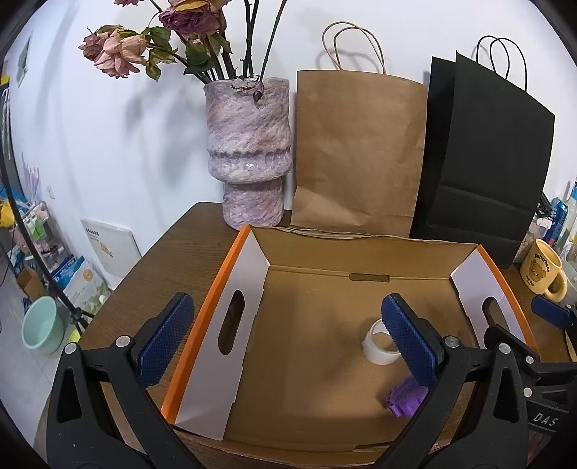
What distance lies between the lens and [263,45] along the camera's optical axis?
0.278 metres

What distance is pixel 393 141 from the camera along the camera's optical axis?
0.899ft

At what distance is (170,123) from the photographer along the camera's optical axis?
0.389 m

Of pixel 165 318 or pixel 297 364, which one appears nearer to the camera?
pixel 165 318

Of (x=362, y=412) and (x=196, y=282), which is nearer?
(x=362, y=412)

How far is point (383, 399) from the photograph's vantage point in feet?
0.471

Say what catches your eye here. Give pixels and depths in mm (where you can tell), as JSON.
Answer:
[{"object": "clear tape roll", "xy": [379, 345]}, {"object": "brown paper bag", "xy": [357, 152], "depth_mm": 298}, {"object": "black paper bag", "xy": [483, 162]}, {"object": "open cardboard box", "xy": [310, 253], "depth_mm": 269}]

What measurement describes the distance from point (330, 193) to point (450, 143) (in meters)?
0.202

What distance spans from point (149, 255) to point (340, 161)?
13.01 inches

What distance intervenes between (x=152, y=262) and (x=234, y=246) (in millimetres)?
173

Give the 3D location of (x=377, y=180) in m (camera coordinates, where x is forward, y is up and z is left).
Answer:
(0.305, 0.071, -0.133)

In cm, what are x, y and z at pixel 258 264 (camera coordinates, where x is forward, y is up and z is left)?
(25.4, -4.2, 3.4)

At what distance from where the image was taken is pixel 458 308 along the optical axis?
0.218 metres

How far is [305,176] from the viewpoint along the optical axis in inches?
13.82

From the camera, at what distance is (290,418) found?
5.35 inches

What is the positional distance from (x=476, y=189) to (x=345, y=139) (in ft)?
0.709

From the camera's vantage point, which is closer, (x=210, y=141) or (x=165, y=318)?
(x=165, y=318)

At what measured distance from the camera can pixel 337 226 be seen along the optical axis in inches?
13.77
